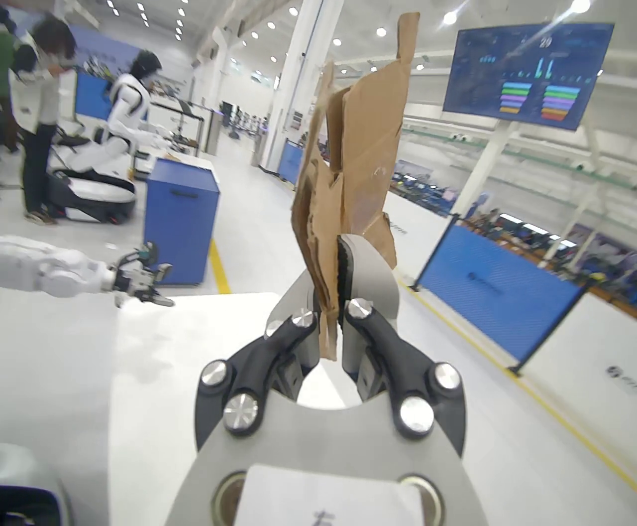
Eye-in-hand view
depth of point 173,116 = 4.12 m.
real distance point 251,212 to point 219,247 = 1.44 m.
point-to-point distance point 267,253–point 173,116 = 3.38 m.
